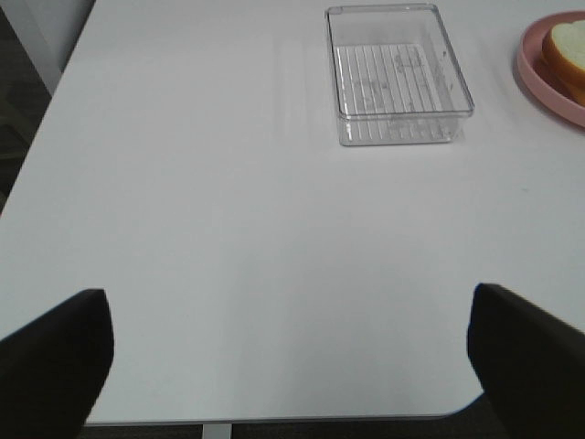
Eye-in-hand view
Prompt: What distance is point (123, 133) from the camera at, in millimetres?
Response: Around 485 millimetres.

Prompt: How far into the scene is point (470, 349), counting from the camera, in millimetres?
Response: Looks like 122 millimetres.

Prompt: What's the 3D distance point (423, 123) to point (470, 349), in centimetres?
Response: That's roughly 35.9 centimetres.

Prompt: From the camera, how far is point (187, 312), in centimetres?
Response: Around 36.5 centimetres.

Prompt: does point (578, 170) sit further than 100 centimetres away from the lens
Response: No.

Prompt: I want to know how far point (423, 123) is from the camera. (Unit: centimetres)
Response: 45.1 centimetres.

